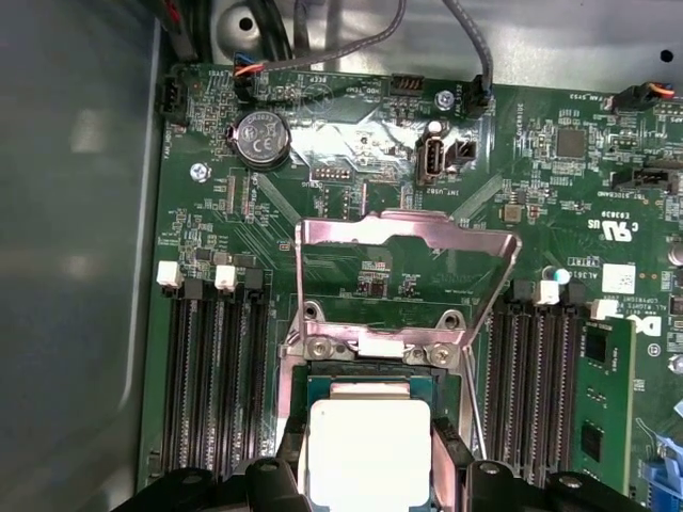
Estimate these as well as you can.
Depth to the thin silvery windowed cpu cover located at (352, 224), please. I need it in mm.

The depth of the thin silvery windowed cpu cover located at (352, 224) is 112 millimeters.

Could you estimate how much farther the spot at (590, 232) is from the camera than the spot at (244, 489) (mm)?

The spot at (590, 232) is farther from the camera than the spot at (244, 489) by 65 millimeters.

Estimate how far the thin silvery windowed cpu cover located at (352, 224) lies from the spot at (56, 474) in the physical scene. I need it in mm.

As the crow flies, the spot at (56, 474) to the thin silvery windowed cpu cover located at (352, 224) is 110 millimeters.

Find the distance between the spot at (481, 355) and the camera. I need it in mm.

From where the picture was taken, the spot at (481, 355) is about 165 millimeters away.

Is the spot at (56, 474) nearer to the point the photo was taken from than the spot at (419, 400)? (yes/no)

yes

Give the depth of the spot at (163, 102) relative to the camera. I need it in mm.

Relative to the camera, the spot at (163, 102) sits at a depth of 158 millimeters.

i need the depth for the spot at (604, 242)
I need it in mm.

The spot at (604, 242) sits 168 millimeters from the camera.

